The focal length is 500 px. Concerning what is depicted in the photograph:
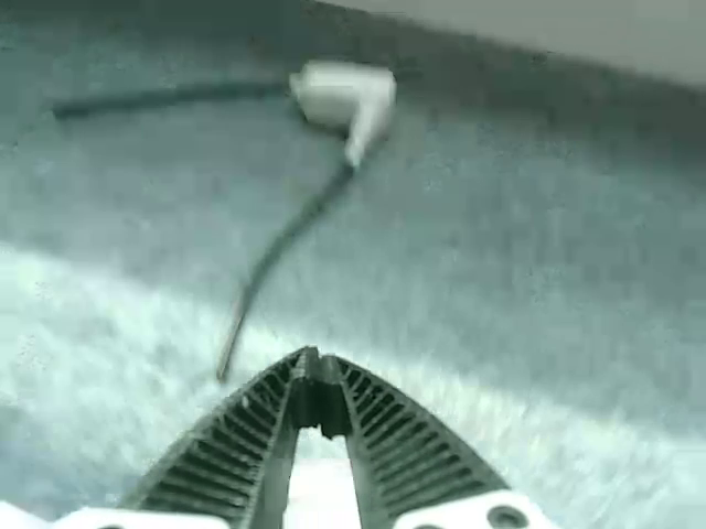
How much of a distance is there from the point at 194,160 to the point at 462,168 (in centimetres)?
20.7

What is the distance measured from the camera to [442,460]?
8.6cm

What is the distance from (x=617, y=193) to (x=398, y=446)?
36.1 cm

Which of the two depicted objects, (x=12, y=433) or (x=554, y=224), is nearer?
(x=12, y=433)

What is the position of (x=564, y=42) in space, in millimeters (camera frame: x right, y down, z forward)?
(170, -192, 427)

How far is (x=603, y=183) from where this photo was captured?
38.8 cm

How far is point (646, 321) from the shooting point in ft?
1.11

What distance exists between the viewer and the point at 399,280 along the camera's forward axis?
1.134ft

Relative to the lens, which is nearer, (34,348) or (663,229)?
(34,348)

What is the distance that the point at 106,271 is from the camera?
336 millimetres

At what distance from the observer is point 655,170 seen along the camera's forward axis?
1.292 feet

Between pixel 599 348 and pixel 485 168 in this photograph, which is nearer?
pixel 599 348

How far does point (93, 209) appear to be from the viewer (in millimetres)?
354

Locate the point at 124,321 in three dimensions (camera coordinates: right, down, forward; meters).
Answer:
(-0.157, 0.036, 0.323)

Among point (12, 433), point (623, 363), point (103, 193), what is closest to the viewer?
point (12, 433)

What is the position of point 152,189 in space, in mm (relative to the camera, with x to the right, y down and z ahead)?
(-156, -57, 366)

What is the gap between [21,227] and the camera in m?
0.34

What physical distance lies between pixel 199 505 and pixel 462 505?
0.133 feet

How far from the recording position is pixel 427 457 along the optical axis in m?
0.09

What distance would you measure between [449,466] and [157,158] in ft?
1.18

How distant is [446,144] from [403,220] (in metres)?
0.08

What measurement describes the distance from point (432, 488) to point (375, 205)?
11.97 inches

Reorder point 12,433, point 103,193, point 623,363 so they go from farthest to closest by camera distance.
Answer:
point 103,193, point 623,363, point 12,433
